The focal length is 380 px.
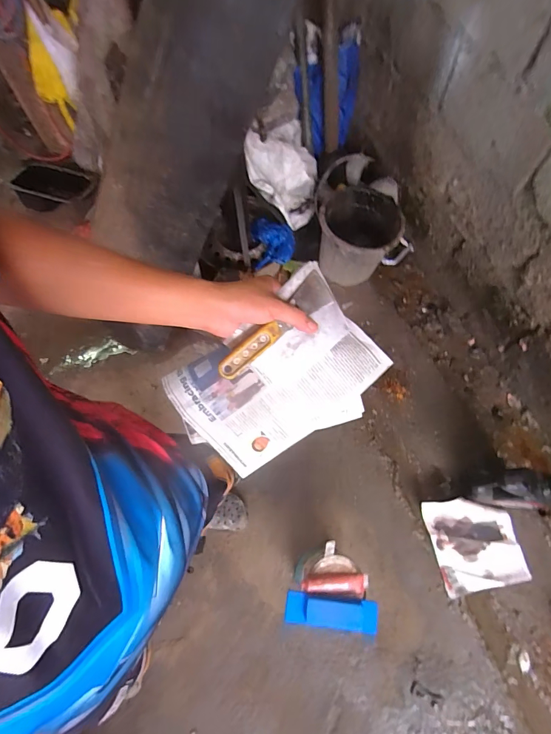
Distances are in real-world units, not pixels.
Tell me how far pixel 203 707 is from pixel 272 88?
1996 mm

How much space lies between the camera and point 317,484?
4.084 ft

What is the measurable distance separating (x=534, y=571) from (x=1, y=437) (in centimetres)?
146.4

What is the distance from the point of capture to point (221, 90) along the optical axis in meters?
0.805

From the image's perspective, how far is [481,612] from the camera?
1.122m

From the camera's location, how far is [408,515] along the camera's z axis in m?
1.222

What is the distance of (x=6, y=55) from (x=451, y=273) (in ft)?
6.137

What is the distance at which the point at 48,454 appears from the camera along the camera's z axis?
0.239 m

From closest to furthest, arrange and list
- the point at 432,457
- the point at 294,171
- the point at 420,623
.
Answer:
the point at 420,623
the point at 432,457
the point at 294,171

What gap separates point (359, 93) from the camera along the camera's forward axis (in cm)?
136.5

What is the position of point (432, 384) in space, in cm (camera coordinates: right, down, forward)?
(58.8, 6.7, 140.6)

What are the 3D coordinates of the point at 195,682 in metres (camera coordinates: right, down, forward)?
(-0.225, 0.887, 1.056)

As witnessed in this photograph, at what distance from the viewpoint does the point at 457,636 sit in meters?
1.101

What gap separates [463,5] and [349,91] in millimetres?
534

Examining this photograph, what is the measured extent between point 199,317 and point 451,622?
4.031ft

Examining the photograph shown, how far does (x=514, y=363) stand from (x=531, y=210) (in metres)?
0.534

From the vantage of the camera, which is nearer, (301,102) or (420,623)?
(420,623)

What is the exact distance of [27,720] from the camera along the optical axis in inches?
10.67

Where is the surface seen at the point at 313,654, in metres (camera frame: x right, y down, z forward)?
(0.110, 0.837, 1.091)

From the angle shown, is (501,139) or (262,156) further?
(262,156)

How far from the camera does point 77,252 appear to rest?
0.365 m

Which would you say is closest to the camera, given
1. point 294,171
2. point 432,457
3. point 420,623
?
point 420,623
